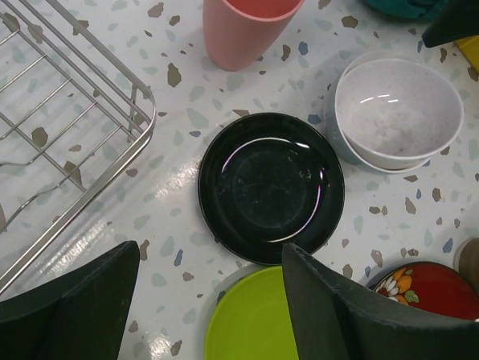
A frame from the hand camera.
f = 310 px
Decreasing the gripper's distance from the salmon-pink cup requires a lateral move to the right.
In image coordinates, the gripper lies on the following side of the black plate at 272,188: left.
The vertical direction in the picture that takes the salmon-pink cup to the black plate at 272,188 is down.
